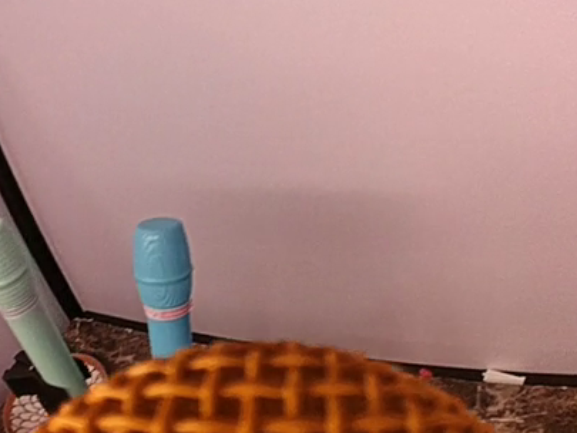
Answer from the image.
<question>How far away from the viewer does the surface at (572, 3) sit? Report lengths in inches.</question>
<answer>around 15.0 in</answer>
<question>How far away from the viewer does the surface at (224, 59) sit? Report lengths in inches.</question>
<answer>around 21.5 in</answer>
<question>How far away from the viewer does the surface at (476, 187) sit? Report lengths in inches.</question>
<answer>around 20.7 in</answer>
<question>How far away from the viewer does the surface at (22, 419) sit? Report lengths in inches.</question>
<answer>around 27.5 in</answer>
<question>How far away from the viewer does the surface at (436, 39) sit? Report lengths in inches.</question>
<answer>around 17.7 in</answer>
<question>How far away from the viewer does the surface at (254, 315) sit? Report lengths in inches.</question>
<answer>around 30.8 in</answer>
